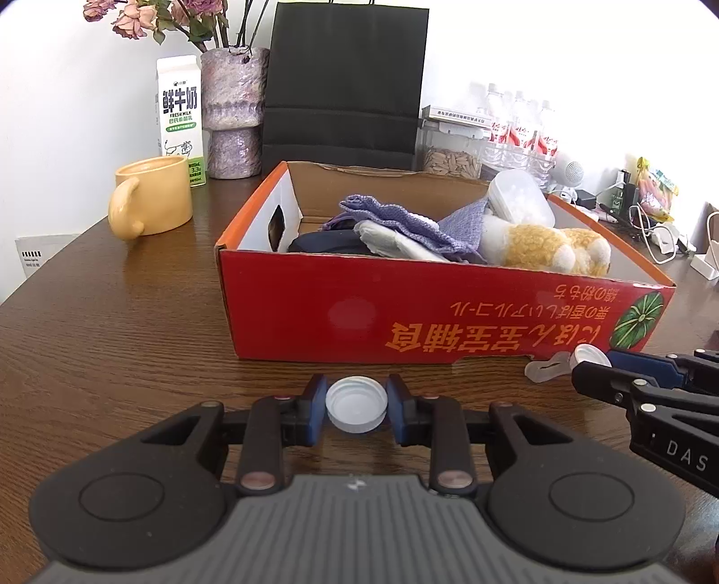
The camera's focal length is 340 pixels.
Question: Could you estimate how far point (x=261, y=430) is from the camera?
A: 14.4 cm
B: 4.3 cm
C: 7.8 cm
Answer: C

Question: Could you estimate how far point (x=112, y=164) is from the camera?
A: 59.1 cm
B: 38.0 cm
C: 24.4 cm
Answer: A

Question: Could you estimate how far point (x=308, y=344) is from the camera?
A: 11.5 cm
B: 18.1 cm
Answer: B

Question: Could you estimate how far point (x=295, y=180) is from the camera?
A: 17.2 cm
B: 69.6 cm
C: 34.6 cm
Answer: C

Question: Could you estimate how far point (x=156, y=453) is from the camera?
A: 6.0 cm
B: 1.3 cm
C: 2.8 cm
Answer: A

Question: Could you estimate how far point (x=177, y=39) is from the camera?
A: 30.3 cm
B: 20.2 cm
C: 45.6 cm
Answer: C

Question: what is distance of point (x=576, y=188) to the camera
A: 21.8 cm
B: 37.5 cm
C: 111.2 cm
D: 64.6 cm
Answer: D

